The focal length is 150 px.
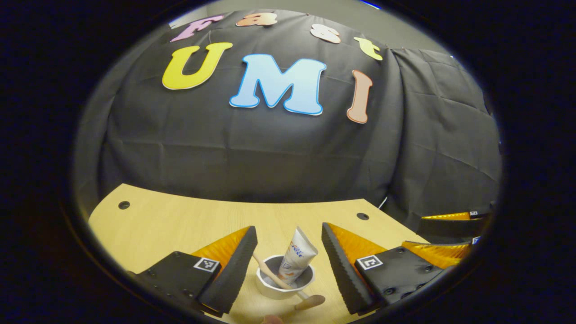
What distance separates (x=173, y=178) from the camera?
52.9 cm

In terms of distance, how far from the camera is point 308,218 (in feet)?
1.59

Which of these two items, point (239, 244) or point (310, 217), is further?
point (310, 217)

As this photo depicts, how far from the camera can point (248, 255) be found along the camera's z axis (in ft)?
0.33

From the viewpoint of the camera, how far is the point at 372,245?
8.2 centimetres

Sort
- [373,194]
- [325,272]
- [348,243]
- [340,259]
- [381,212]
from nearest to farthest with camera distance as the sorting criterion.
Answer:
[340,259] < [348,243] < [325,272] < [381,212] < [373,194]

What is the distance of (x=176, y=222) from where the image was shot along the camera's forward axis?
313 mm

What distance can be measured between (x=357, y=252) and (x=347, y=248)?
0.033 feet

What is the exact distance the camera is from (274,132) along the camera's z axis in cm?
58.6

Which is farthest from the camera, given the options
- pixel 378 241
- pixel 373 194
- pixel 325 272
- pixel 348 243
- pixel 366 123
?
pixel 373 194

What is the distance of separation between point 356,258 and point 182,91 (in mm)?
780

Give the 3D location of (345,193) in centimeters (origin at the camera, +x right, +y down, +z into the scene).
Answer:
(33.0, 17.6, 75.4)

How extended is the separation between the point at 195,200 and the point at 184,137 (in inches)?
12.22

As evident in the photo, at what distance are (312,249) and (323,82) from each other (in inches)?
28.36

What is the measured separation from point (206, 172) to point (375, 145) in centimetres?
89.5

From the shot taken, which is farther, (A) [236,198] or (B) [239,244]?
(A) [236,198]

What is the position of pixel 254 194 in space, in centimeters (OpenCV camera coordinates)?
(-15.1, 14.8, 63.8)

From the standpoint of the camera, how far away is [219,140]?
0.55 metres

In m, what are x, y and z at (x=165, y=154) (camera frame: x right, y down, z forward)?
(-0.568, -0.062, 0.492)

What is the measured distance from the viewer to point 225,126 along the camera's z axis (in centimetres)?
53.7

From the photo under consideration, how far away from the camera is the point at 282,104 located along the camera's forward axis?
562mm

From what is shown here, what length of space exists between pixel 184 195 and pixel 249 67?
74.5cm

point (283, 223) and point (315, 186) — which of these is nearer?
point (283, 223)
